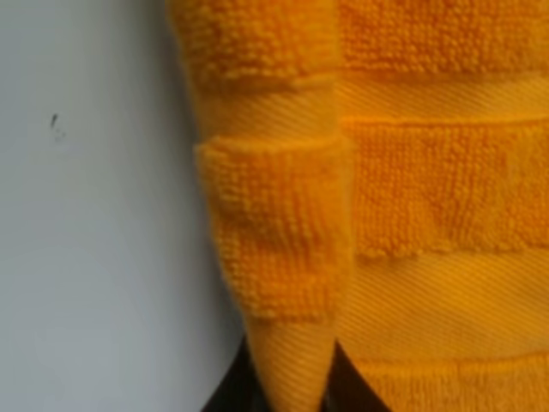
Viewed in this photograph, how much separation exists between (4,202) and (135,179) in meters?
0.030

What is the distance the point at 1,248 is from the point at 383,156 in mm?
90

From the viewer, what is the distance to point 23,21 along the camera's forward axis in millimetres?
105

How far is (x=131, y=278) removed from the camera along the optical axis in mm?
126

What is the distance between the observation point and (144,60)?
0.355 feet

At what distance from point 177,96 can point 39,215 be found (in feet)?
0.140

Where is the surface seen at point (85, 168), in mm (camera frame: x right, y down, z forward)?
(-42, -9, 116)

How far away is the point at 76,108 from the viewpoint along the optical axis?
4.38 inches

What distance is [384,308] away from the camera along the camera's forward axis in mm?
122

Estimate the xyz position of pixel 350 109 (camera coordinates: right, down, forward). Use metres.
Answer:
(0.016, -0.021, 0.111)

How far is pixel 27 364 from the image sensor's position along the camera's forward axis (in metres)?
0.132

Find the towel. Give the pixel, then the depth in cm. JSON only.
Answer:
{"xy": [429, 215], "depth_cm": 11.7}

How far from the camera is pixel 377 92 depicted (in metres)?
0.110

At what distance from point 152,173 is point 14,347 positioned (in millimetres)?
58

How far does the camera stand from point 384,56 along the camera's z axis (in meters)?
0.106
